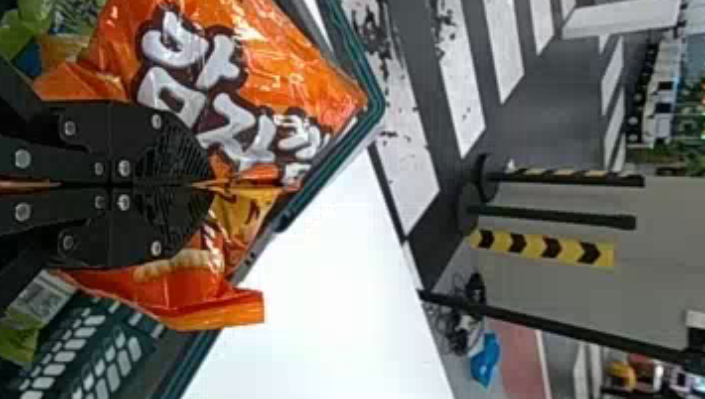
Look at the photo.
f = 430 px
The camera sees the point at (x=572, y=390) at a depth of 19 ft.
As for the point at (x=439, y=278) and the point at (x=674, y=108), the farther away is the point at (x=674, y=108).
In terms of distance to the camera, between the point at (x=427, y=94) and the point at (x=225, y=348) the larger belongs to the point at (x=427, y=94).
